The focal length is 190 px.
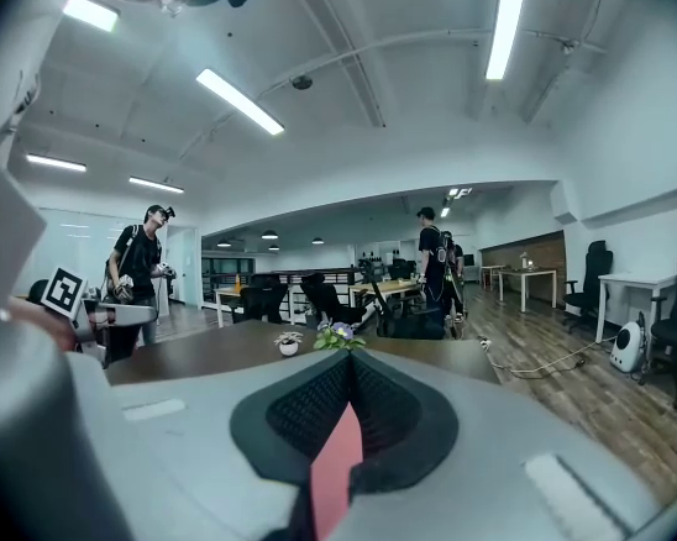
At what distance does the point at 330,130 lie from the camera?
2765 millimetres

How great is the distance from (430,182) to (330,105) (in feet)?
6.27

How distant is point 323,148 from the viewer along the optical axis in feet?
9.68

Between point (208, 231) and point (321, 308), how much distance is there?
4.54 meters

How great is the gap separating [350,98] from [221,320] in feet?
13.33

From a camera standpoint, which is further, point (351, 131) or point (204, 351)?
point (351, 131)

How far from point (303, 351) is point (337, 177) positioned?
2931 mm

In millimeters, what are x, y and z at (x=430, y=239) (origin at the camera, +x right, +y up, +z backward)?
(1044, 350, -1925)

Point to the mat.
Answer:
(335, 469)

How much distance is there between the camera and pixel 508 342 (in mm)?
1704

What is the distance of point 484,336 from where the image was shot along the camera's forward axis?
2.04m

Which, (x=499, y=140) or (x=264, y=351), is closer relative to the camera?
(x=264, y=351)

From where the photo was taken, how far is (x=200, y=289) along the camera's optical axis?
4.76m

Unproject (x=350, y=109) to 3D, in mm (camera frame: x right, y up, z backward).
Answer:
(146, 2473, -2243)

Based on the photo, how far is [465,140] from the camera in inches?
78.77

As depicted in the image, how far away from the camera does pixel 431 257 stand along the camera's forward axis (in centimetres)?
194.7

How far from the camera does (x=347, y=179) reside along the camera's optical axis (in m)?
2.83

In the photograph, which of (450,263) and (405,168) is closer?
(450,263)
